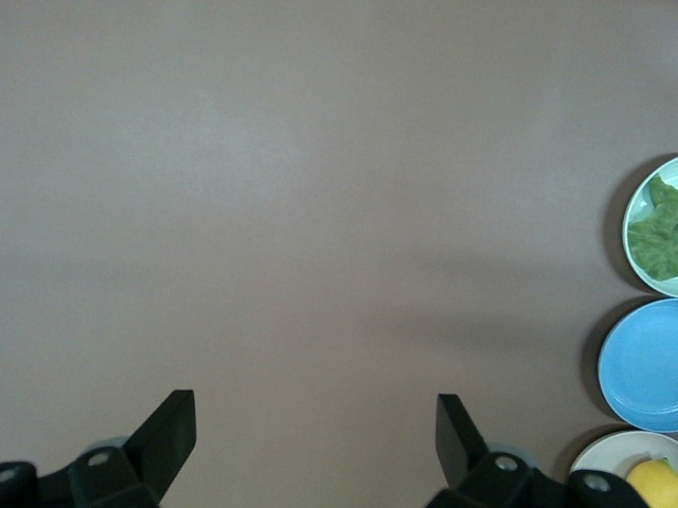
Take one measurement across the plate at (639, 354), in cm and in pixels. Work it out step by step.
True span ≈ 17.3 cm
Edges: (638, 308), (638, 428)
Span in pixels = 428 - 308 = 120 px
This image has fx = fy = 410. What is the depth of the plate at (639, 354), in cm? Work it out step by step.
Distance from the camera = focal length · true span / span in pixels = 410 · 17.3 / 120 = 59.1 cm
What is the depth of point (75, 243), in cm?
59.1
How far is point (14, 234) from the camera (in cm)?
59.1
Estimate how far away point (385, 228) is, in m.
0.58
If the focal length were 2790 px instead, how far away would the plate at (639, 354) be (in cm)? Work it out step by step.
Distance from the camera = focal length · true span / span in pixels = 2790 · 17.3 / 120 = 402.2 cm
